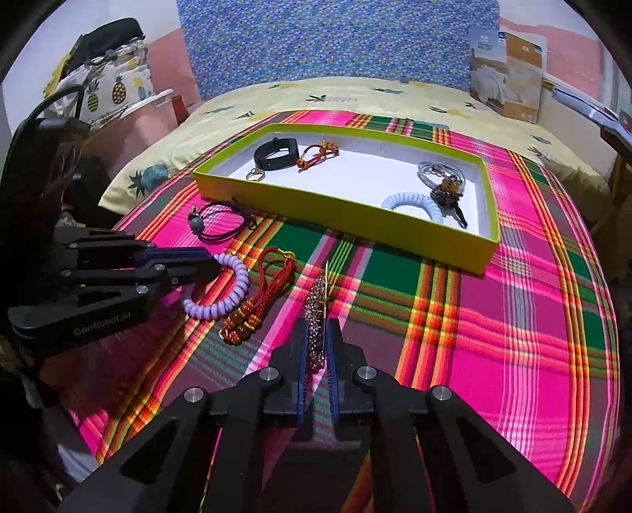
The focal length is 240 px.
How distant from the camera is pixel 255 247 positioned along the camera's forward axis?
0.183 meters

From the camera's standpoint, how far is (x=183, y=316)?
0.480ft

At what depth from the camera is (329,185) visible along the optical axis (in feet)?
0.746

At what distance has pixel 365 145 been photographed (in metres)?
0.263

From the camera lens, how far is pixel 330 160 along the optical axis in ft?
0.857

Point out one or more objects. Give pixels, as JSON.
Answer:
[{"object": "sparkling chain", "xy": [316, 316]}, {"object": "lilac coil bracelet", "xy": [227, 294]}]

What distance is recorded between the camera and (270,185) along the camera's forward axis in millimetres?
179

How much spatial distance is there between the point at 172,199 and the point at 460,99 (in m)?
1.430

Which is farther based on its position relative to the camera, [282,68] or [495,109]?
[282,68]

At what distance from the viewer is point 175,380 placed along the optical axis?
0.381ft

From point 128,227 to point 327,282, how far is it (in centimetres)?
24.7

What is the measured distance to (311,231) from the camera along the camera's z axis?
0.620 ft

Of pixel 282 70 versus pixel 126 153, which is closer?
pixel 126 153

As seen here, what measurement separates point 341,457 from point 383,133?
29.8cm

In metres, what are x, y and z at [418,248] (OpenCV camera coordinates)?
(0.072, -0.011, 0.157)

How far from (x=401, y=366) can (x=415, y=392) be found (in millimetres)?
50

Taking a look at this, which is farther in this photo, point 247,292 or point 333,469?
point 247,292

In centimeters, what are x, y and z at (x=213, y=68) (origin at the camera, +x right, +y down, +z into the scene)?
(-61.2, -119.0, 101.2)
